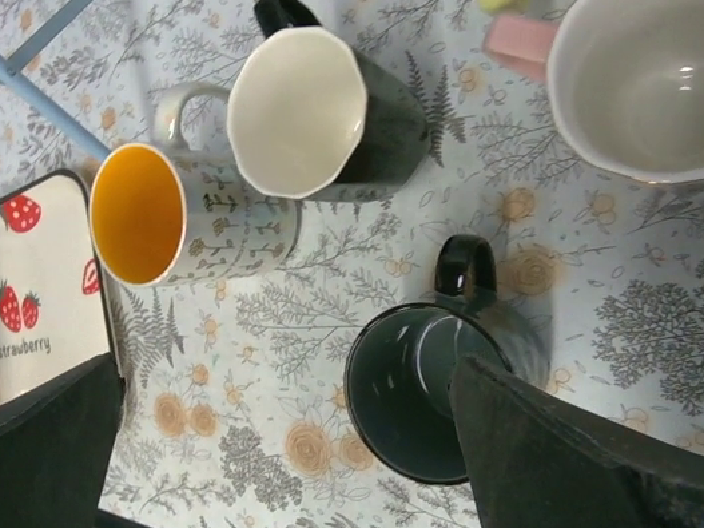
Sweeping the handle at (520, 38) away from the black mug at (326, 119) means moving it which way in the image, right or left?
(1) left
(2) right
2
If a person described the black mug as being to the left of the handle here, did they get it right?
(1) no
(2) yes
2
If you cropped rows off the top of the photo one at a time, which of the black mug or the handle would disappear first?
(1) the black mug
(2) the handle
2
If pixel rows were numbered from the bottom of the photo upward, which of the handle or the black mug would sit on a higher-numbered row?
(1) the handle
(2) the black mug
1
